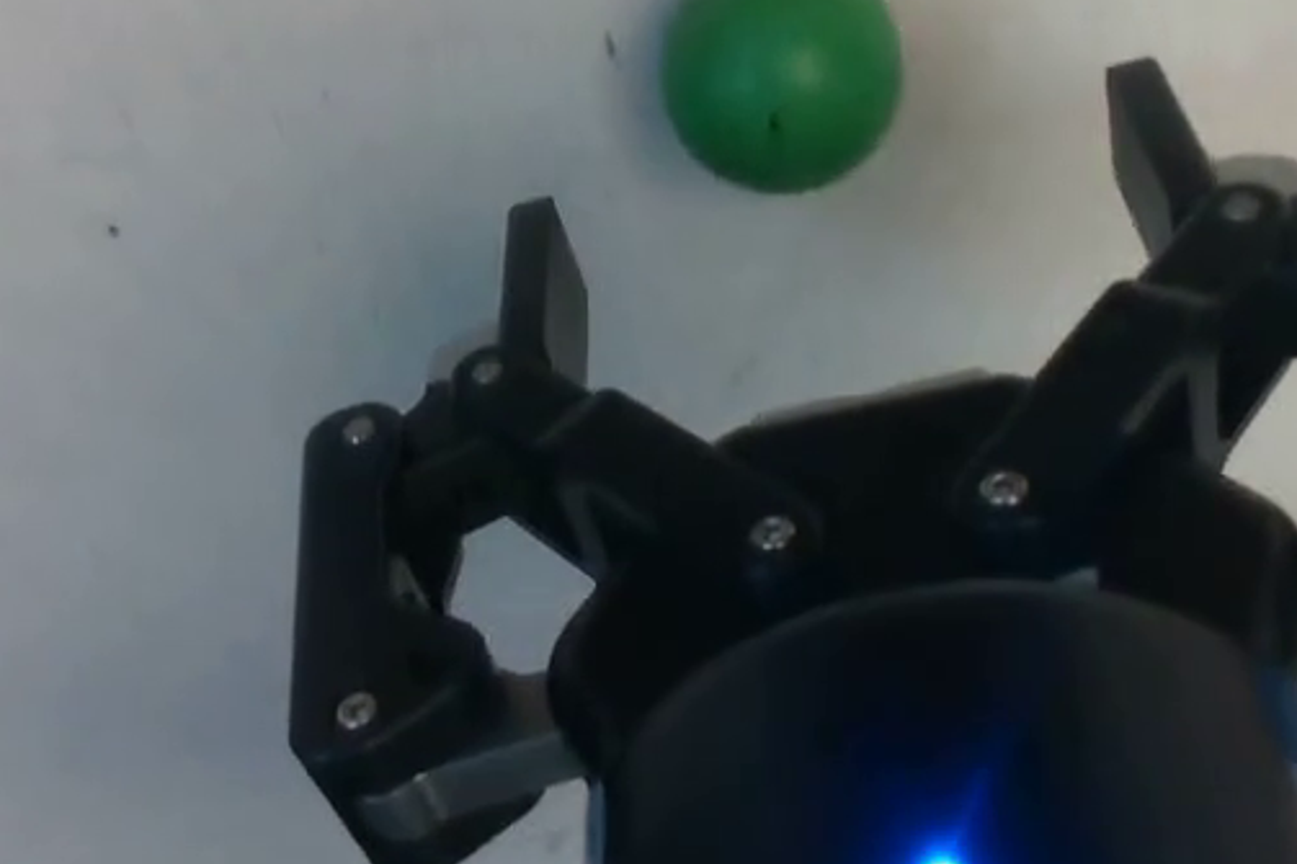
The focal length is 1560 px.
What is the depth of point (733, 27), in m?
0.267
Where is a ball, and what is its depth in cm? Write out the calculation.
Location: (782, 42)
Endpoints: (663, 68), (901, 68)
Span in pixels = 901 − 663 = 238 px
Physical span ≈ 4.2 cm
Distance from the camera = focal length × physical span ÷ span in pixels = 1560 × 4.2 ÷ 238 = 27.5 cm
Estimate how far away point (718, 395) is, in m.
0.358
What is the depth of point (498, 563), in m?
0.393
